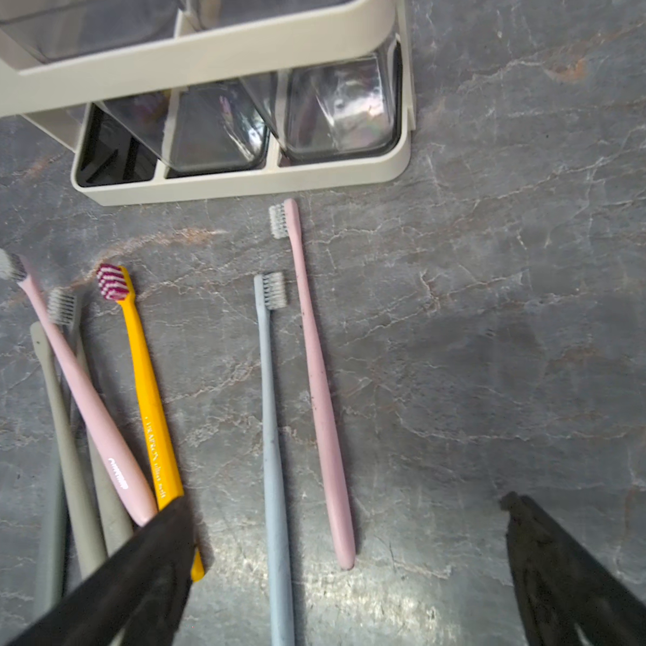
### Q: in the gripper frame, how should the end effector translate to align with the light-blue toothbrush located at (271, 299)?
Left by 4.5 cm, then up by 0.3 cm

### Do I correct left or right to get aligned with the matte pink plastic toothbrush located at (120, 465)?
Left

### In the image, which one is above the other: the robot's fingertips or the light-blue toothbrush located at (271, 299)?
The light-blue toothbrush located at (271, 299)

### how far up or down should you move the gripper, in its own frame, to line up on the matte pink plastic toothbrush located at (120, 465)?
Down by 7.3 cm

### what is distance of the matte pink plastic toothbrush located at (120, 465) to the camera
20.2 cm

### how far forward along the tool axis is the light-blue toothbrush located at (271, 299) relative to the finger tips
12.5 cm

